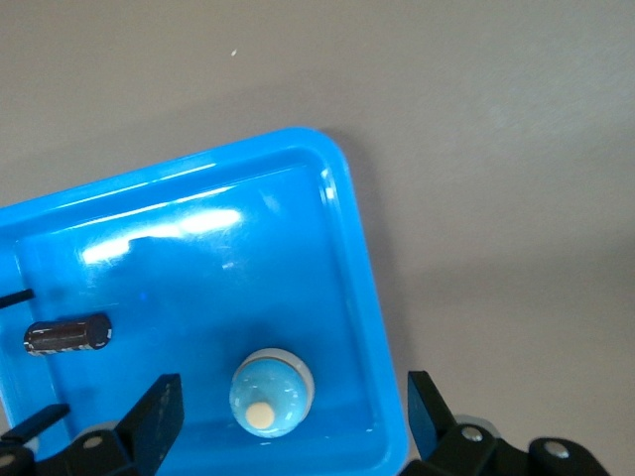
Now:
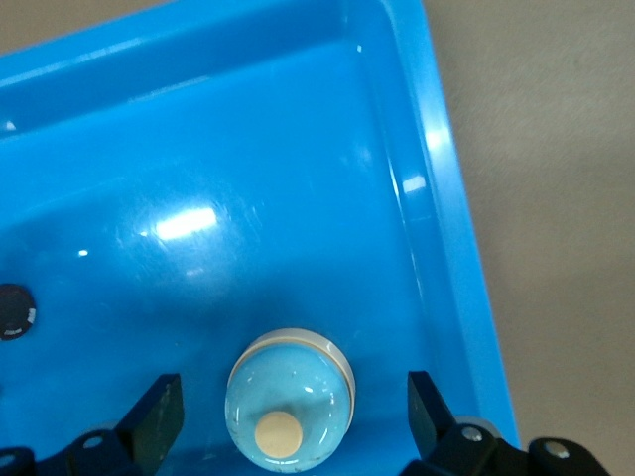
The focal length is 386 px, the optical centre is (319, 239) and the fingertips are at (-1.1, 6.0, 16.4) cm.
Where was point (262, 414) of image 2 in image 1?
[250, 403]
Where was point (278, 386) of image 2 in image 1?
[260, 386]
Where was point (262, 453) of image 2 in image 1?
[251, 426]
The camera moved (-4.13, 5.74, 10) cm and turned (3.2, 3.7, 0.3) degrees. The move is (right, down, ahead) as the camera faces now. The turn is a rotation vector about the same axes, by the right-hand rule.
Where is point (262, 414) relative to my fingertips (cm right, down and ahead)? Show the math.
In image 1: (250, 403)
Lens distortion: small
Without the rotation = (250, 403) rotated by (-3.2, -3.7, -0.3) degrees = (223, 432)
Parallax in x = 223 − 262 = -39 px
Pixels from centre = 223 − 319 = -96 px
Depth = (focal length × move right − pixels from centre × move ahead) / parallax = (386 × (-4.13) − (-96) × 10) / (-39) = (-1594.18 − (-960)) / (-39) = -634.18 / (-39) = 16.3 cm
Right of the camera = (x − centre x) × depth / focal length = (262 − 319) × 16.3 / 386 = -2.4 cm
Down from the camera = (y − centre y) × depth / focal length = (414 − 239) × 16.3 / 386 = 7.4 cm
From the fingertips = (right, down, depth) − fingertips = (-2.4, 7.4, 16.3) − (-1.1, 6.0, 16.4) = (-1.3, 1.4, -0.1) cm
Between the fingers? maybe
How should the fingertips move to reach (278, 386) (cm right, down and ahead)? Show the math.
In image 1: (260, 386)
Lens distortion: small
Without the rotation = (260, 386) rotated by (-3.2, -3.7, -0.3) degrees = (233, 414)
Parallax in x = 233 − 278 = -45 px
Pixels from centre = 233 − 319 = -86 px
Depth = (focal length × move right − pixels from centre × move ahead) / parallax = (386 × (-4.13) − (-86) × 10) / (-45) = (-1594.18 − (-860)) / (-45) = -734.18 / (-45) = 16.3 cm
Right of the camera = (x − centre x) × depth / focal length = (278 − 319) × 16.3 / 386 = -1.7 cm
Down from the camera = (y − centre y) × depth / focal length = (386 − 239) × 16.3 / 386 = 6.2 cm
From the fingertips = (right, down, depth) − fingertips = (-1.7, 6.2, 16.3) − (-1.1, 6.0, 16.4) = (-0.6, 0.2, -0.1) cm
Between the fingers? yes
